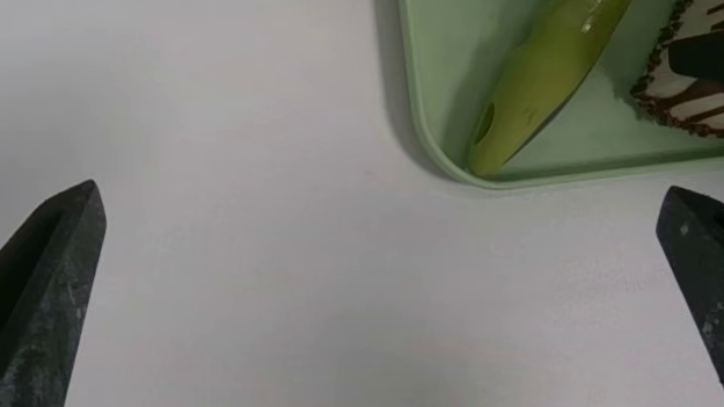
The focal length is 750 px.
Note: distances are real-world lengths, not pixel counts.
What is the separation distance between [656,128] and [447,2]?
10.8 cm

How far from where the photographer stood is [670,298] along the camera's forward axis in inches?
13.05

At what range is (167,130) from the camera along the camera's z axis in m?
0.271

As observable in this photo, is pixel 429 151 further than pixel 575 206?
No

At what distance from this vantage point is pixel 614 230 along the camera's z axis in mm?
325

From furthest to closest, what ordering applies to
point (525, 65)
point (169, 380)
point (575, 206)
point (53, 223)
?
1. point (575, 206)
2. point (525, 65)
3. point (169, 380)
4. point (53, 223)

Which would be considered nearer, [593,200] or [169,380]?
[169,380]

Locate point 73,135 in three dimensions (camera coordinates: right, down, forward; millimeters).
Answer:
(-102, -24, 261)

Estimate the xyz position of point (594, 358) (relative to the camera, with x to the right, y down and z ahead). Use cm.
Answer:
(9.8, 6.6, 31.9)

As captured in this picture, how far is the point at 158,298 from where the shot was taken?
26.6cm

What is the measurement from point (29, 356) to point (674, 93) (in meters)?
0.282

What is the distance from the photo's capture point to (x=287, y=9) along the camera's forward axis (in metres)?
0.288

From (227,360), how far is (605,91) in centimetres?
19.3

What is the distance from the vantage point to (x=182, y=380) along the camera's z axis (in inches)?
10.51

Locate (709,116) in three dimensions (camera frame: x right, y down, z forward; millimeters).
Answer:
(142, -35, 314)

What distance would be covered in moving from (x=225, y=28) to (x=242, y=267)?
8.9 centimetres

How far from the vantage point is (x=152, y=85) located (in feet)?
0.887

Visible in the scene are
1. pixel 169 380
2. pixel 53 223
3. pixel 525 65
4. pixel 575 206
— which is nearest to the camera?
pixel 53 223

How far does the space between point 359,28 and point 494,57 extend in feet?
0.187

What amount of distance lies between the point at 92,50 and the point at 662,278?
252mm

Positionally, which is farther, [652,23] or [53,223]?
[652,23]

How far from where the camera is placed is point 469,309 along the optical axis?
0.993ft

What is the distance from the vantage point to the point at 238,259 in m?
0.276
